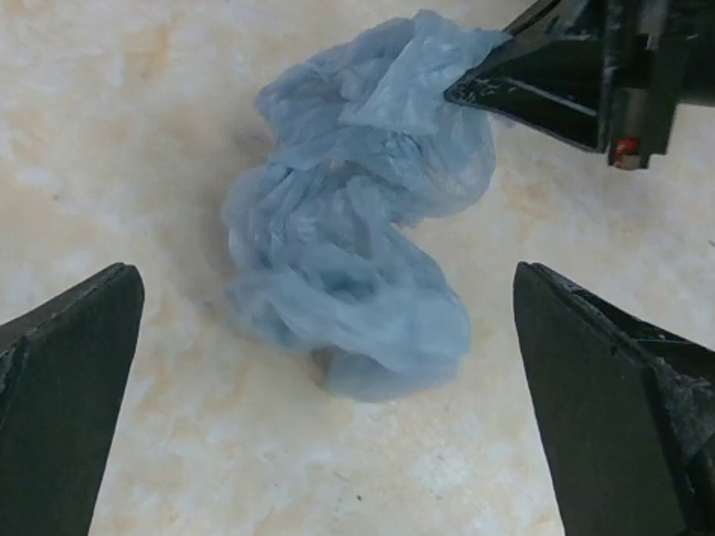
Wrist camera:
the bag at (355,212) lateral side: right
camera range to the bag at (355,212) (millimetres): 319
